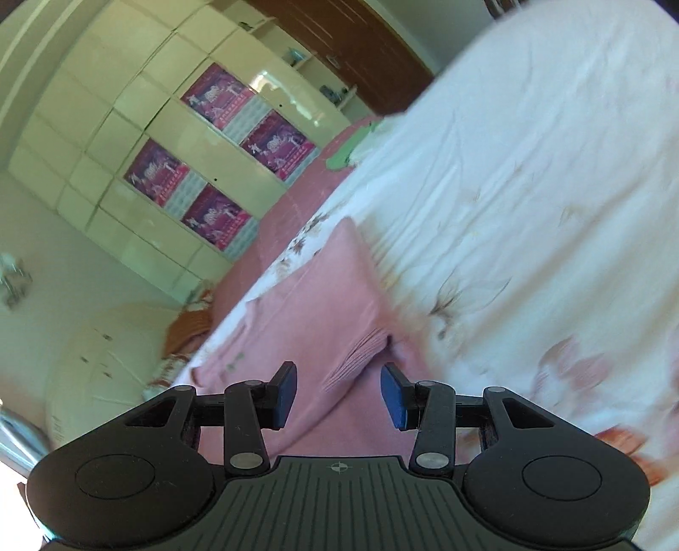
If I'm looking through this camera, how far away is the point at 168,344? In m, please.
1.662 m.
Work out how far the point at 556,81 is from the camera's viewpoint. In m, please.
0.209 m.
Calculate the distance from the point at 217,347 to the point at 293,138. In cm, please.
213.4 cm.
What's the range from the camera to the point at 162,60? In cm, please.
155.6 cm.
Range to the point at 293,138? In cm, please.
217.8 cm.
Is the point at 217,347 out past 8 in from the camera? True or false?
True.
